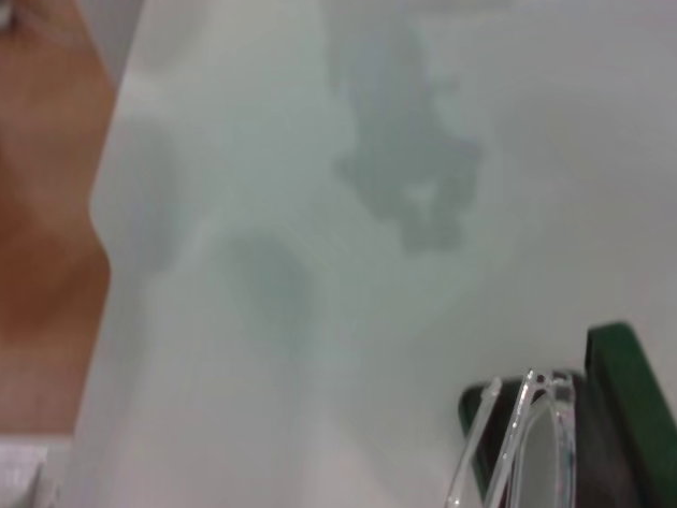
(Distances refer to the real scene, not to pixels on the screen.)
what is distance between the spot at (415,202) and the spot at (104,201)
Reply in plain English. -> ~195 millimetres
what is distance between the spot at (247,20) and the spot at (73,483)
Reply in plain English. -> ~350 millimetres
what is distance between the spot at (297,421) and the spot at (355,347)
Reply in plain English. -> ~52 millimetres
Is it the case that the spot at (104,201) is closer to the camera than the spot at (247,20)? Return a boolean. -> True
So how far away from us is the spot at (415,202) in this picture? Reply in plain English. -> I'd say 417 millimetres.
What is the depth value of the spot at (297,421)? Reply in plain English. -> It's roughly 339 millimetres from the lens.
Please tell me the depth of the spot at (73,483) as seen from the camera. Reply in plain English. -> Roughly 322 millimetres.
What depth would a depth sensor at the camera report for the spot at (355,347)? Reply in plain English. -> I'd say 362 millimetres.
